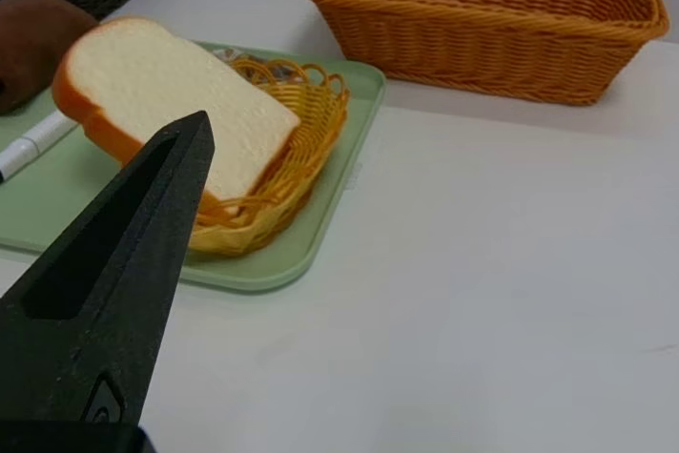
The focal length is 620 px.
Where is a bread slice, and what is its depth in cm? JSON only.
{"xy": [136, 78], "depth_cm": 35.9}
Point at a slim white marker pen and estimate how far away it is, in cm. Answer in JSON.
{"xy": [30, 145], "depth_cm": 42.5}
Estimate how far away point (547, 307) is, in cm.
34.8
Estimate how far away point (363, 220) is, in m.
0.40
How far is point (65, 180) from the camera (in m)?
0.41
